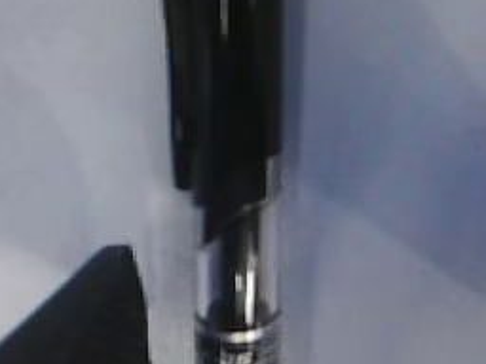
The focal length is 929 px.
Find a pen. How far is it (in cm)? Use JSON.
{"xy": [232, 148], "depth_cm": 11.6}
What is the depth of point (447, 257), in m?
0.130
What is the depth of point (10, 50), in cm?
12.3
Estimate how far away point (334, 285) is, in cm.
13.1
